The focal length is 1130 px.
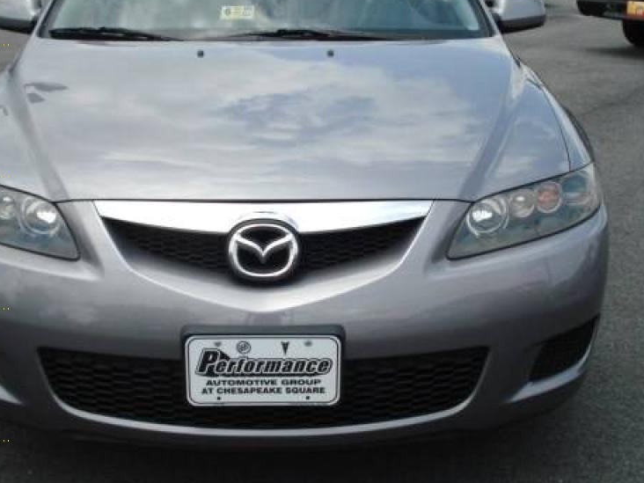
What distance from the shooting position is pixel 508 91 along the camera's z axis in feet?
10.6

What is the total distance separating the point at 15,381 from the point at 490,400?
1.09m

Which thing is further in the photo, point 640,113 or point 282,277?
point 640,113

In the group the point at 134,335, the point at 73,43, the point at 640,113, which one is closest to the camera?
the point at 134,335

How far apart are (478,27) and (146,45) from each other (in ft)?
3.70

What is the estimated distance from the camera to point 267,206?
2553 mm

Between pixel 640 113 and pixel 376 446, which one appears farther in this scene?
pixel 640 113

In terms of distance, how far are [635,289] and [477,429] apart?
2096 millimetres

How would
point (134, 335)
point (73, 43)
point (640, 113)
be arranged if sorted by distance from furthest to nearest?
point (640, 113) → point (73, 43) → point (134, 335)

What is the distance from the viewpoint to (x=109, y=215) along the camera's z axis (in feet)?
8.40

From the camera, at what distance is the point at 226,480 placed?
285cm

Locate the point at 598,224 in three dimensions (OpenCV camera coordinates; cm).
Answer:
(69, -4, 286)

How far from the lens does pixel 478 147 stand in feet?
9.32

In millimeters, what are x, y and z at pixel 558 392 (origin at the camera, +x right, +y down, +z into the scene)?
(569, 364, 2774)

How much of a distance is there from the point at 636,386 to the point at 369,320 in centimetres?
140

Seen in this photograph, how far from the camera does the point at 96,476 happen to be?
286 centimetres

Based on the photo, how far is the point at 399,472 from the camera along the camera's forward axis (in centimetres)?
291

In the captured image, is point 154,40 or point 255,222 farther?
point 154,40

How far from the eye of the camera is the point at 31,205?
104 inches

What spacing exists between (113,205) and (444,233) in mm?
756

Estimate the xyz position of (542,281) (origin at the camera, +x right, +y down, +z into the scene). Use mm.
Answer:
(505, 90, 2632)

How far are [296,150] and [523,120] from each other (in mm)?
688

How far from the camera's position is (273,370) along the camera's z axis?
246 cm
